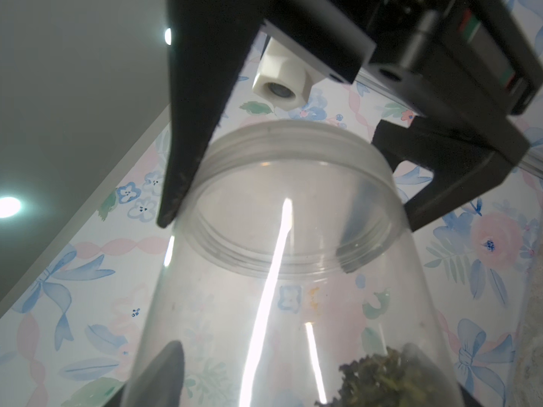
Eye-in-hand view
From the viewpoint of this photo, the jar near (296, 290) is 5.9 centimeters away.
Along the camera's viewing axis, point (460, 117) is 7.0 centimeters out.
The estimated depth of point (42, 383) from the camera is 51.5 centimeters.
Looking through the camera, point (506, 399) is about 43.8 centimeters away.
